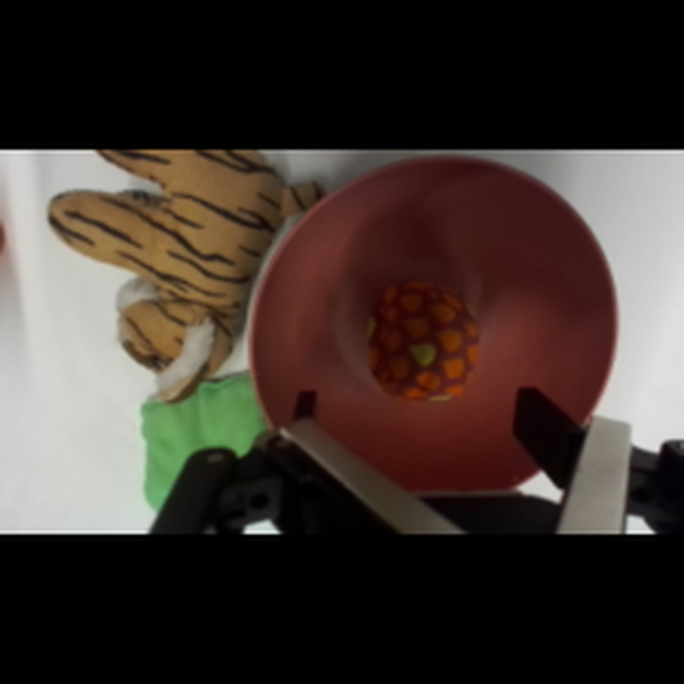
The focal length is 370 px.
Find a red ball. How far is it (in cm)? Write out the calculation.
Pixel: (422, 340)
Endpoints: (422, 282), (422, 398)
Size in pixels = 398 - 282 = 116 px
Physical size ≈ 7.0 cm
Distance = focal length × physical size / size in pixels = 370 × 7.0 / 116 = 22.3 cm
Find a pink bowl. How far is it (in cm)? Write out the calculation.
Pixel: (566, 261)
Endpoints: (282, 244), (599, 396)
Size in pixels = √((599 - 282)² + (396 - 244)²) = 352 px
Physical size ≈ 17.3 cm
Distance = focal length × physical size / size in pixels = 370 × 17.3 / 352 = 18.2 cm
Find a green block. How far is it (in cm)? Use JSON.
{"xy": [200, 435], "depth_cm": 21.9}
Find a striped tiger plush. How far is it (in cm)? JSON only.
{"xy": [200, 251], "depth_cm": 16.1}
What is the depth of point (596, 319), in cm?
18.1
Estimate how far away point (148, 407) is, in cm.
22.6
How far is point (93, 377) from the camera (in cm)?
23.6
